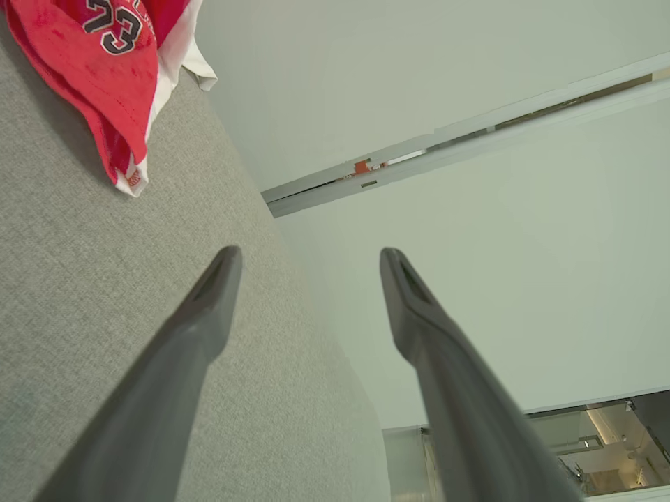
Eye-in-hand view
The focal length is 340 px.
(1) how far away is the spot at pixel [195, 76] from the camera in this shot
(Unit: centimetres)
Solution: Roughly 35.6 cm
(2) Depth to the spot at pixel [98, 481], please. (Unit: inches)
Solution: Roughly 1.9 in
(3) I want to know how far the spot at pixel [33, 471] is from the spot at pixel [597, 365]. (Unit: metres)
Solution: Roughly 1.374 m
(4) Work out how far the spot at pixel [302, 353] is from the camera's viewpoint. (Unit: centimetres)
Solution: Roughly 40.8 cm
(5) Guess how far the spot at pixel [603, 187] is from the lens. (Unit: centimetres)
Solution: Roughly 76.9 cm
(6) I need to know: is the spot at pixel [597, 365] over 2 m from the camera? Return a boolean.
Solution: False
